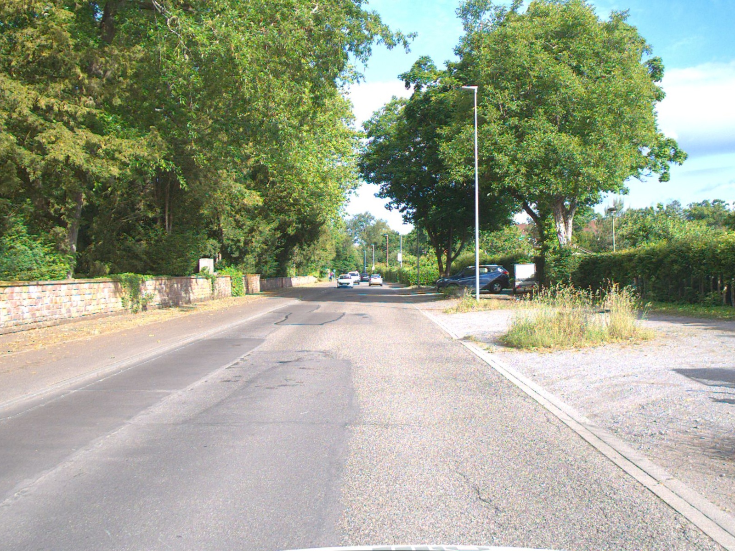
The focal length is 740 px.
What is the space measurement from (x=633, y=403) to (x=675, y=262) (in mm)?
17219

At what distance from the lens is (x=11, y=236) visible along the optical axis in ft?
69.7

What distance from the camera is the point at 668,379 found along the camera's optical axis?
9.40m

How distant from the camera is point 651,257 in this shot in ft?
86.0

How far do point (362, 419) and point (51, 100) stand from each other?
15256 mm

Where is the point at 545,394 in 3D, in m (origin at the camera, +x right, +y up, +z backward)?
(2.25, -1.43, -9.31)

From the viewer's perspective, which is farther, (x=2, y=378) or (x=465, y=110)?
(x=465, y=110)

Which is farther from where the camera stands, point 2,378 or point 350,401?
point 2,378

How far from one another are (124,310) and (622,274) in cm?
1920

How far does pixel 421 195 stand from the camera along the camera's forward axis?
2202 inches

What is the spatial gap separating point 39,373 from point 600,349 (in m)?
9.16

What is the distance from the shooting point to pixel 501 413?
8.03 metres

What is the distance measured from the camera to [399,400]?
888cm

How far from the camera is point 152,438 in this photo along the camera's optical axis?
694cm

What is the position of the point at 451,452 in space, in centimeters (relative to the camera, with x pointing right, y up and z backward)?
(71, -142, -624)

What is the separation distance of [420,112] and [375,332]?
25195 mm

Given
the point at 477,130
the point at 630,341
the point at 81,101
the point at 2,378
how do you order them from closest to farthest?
1. the point at 2,378
2. the point at 630,341
3. the point at 81,101
4. the point at 477,130

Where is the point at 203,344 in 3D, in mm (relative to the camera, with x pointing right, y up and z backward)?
(-3478, -1388, -15889)

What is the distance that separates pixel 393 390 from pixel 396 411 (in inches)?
59.2

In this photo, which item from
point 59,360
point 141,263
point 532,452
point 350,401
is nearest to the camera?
point 532,452

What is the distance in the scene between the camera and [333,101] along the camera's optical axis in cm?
2182

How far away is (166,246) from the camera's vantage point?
1346 inches
